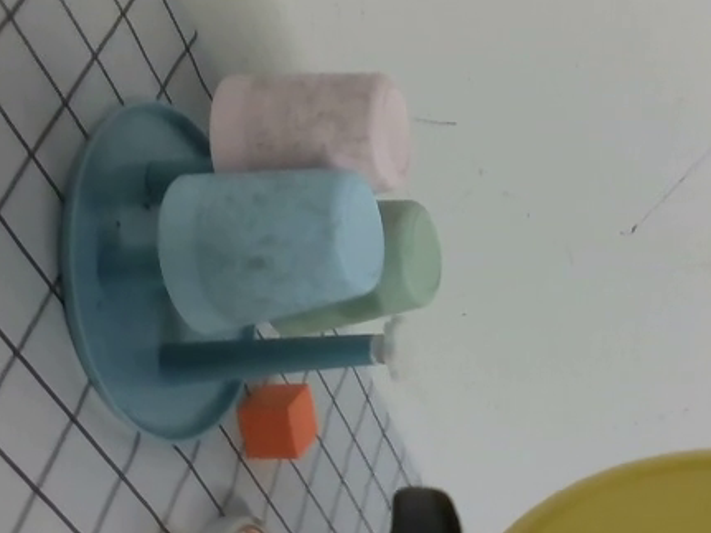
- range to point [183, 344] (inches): 20
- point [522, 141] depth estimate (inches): 25
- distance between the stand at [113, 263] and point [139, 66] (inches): 5
